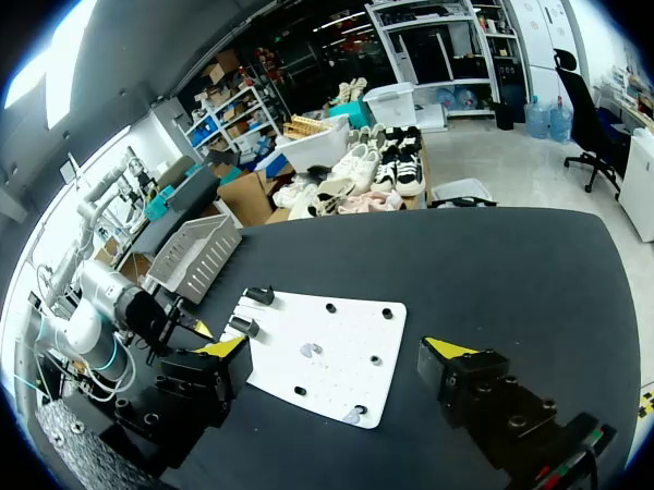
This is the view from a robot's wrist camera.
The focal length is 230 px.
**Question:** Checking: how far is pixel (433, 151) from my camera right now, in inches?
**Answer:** 78.1 in

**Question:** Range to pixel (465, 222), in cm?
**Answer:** 32.1 cm

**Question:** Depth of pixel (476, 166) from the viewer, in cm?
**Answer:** 157.3 cm

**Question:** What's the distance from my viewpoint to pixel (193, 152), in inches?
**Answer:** 165.8 in

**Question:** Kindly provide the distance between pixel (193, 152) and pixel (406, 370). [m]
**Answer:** 5.501 m

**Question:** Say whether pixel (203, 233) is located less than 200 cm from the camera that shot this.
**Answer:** yes

